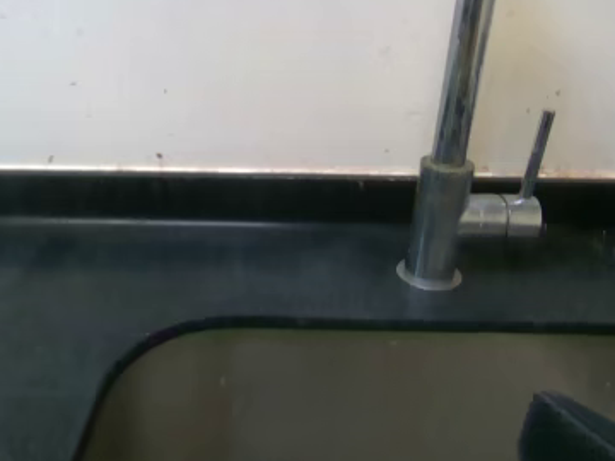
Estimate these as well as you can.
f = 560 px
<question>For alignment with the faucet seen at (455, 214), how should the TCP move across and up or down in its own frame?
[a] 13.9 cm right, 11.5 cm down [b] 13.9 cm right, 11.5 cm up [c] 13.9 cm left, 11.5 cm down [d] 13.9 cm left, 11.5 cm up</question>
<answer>a</answer>
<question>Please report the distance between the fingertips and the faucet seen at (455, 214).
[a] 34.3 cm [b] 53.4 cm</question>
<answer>a</answer>
